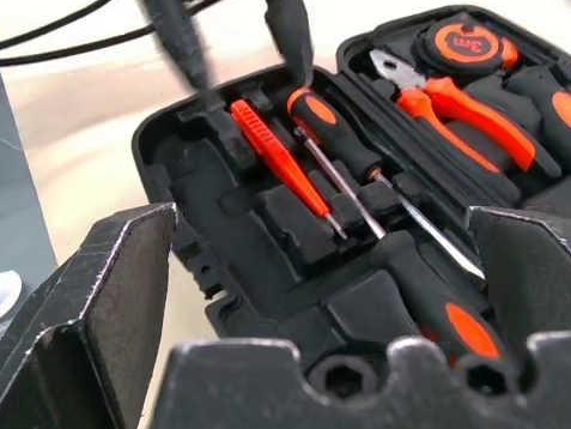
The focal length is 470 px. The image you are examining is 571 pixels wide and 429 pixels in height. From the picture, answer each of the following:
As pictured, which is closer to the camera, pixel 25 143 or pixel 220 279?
pixel 220 279

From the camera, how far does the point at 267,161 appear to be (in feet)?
0.912

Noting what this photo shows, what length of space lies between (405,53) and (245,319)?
227 mm

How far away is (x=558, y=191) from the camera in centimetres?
24.9

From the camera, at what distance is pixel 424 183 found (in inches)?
10.17

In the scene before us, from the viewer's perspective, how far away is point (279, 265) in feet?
0.814

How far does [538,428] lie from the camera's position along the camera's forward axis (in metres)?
0.043

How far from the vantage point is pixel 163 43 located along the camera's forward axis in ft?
0.813

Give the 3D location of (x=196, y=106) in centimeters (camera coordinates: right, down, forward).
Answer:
(-5.6, -6.9, 30.2)

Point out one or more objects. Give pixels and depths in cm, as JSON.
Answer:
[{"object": "slim orange tester", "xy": [279, 157], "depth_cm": 27.0}]

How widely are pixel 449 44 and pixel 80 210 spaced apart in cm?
26.8

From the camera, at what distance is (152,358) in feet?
0.270

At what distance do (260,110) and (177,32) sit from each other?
0.254 feet

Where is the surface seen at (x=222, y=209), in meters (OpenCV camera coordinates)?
(-0.036, -0.003, 0.273)

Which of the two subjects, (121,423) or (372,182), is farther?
(372,182)

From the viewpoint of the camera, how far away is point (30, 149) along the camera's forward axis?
12.60 inches

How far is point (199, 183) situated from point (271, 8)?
113 millimetres
